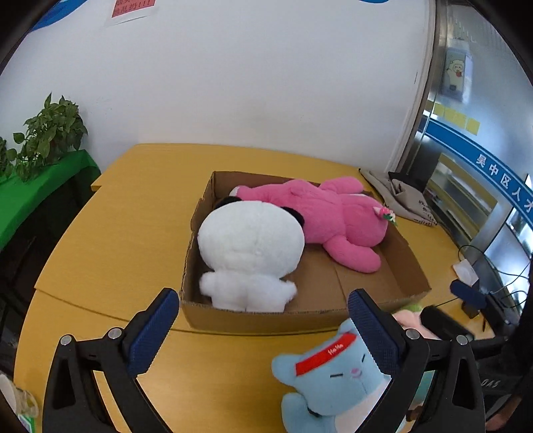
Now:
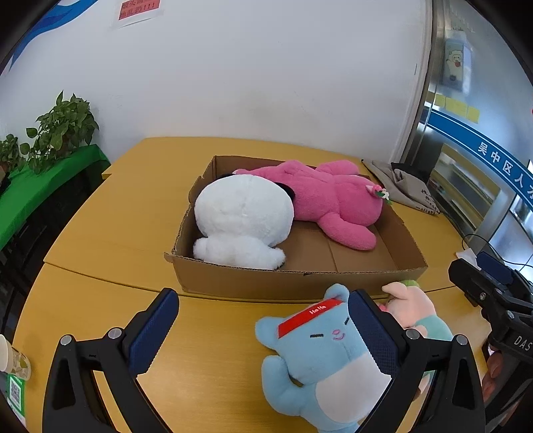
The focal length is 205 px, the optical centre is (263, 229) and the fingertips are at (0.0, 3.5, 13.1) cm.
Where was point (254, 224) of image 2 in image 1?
[268, 263]
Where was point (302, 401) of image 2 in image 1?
[321, 432]
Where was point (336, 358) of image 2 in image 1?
[354, 394]
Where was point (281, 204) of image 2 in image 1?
[295, 238]
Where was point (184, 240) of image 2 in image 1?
[189, 276]
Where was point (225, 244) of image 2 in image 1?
[236, 283]
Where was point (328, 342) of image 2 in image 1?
[346, 380]
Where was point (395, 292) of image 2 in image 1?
[403, 321]
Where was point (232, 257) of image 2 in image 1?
[245, 296]
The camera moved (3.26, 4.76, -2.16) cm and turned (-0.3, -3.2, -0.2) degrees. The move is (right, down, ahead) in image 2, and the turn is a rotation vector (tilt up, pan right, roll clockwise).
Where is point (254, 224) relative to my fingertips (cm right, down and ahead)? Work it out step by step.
Same point in image 1: (268, 263)
Lens distortion: small
Without the rotation = (268, 263) rotated by (0.3, 3.2, 0.2) degrees = (279, 262)
Disparity in y = 262 - 224 = 38 px
Pixels from centre = 262 - 229 = 33 px
Depth = (focal length * move down - pixels from centre * move ahead) / disparity = (205 * 4.76 - 33 * (-2.16)) / 38 = (975.8 - (-71.28)) / 38 = 1047.08 / 38 = 27.6 cm
Right of the camera = (x - centre x) * depth / focal length = (254 - 263) * 27.6 / 205 = -1.2 cm
Down from the camera = (y - centre y) * depth / focal length = (224 - 229) * 27.6 / 205 = -0.7 cm
From the fingertips = (right, down, depth) - fingertips = (-1.2, -0.7, 27.6) - (0.0, 3.5, 13.1) = (-1.2, -4.2, 14.5) cm
Would closing now pinch that exact spot? no
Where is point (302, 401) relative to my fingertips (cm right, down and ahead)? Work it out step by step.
Same point in image 1: (321, 432)
Lens distortion: too large to triangulate
Depth: about 15.8 cm
Right of the camera: about 4.1 cm
Down from the camera: about 18.2 cm
From the fingertips = (right, down, depth) - fingertips = (4.1, 18.2, 15.8) - (0.0, 3.5, 13.1) = (4.1, 14.7, 2.7) cm
Would closing now pinch that exact spot? no
